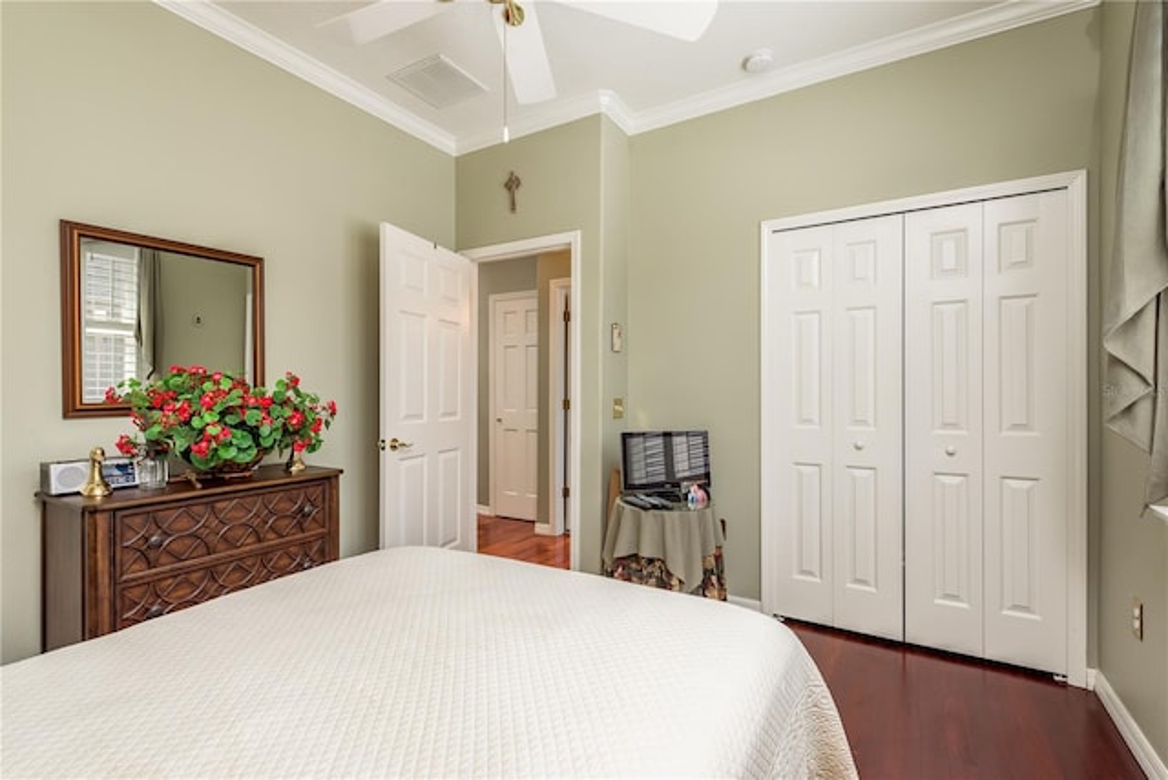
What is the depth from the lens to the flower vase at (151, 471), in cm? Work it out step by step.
Opposite edges: (152, 448), (152, 489)
Physical span parallel to the image plane ~ 14.6 cm
Span in the image = 489 - 448 = 41 px
Focal length ~ 570 px
Depth = focal length * physical span / span in the image = 570 * 14.6 / 41 = 203.0 cm
